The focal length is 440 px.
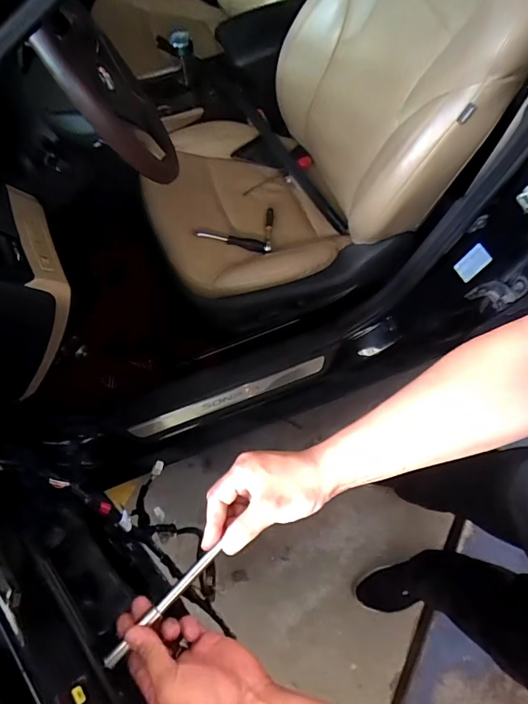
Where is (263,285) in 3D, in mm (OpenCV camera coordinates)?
(-2, -162, 1091)

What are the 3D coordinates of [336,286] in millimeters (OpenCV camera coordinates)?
(197, -177, 1209)

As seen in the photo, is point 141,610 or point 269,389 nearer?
point 141,610

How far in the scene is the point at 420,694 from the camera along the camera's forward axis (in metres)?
1.232

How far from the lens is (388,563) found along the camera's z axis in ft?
4.453

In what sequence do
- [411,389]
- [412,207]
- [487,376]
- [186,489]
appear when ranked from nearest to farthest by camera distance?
1. [487,376]
2. [411,389]
3. [412,207]
4. [186,489]

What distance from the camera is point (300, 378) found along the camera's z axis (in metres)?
1.221

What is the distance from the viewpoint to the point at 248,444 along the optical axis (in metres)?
1.534

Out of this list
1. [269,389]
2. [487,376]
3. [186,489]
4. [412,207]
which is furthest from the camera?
[186,489]

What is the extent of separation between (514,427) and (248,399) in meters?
0.808

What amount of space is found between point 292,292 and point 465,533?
949 millimetres

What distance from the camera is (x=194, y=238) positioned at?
1071 millimetres

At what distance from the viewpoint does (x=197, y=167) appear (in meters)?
1.172

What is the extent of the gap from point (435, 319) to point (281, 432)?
0.660m

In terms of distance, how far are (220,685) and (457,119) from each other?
0.908 metres

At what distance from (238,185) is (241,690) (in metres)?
1.140

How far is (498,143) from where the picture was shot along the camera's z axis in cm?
87.1

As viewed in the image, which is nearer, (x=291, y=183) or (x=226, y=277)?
(x=226, y=277)

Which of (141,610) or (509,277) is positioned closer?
(141,610)

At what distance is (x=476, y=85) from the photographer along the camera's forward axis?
2.501 feet

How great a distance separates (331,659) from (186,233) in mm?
1251

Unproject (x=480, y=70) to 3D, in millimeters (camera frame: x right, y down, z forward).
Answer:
(355, -462, 744)

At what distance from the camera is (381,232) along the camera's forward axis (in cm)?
107.6
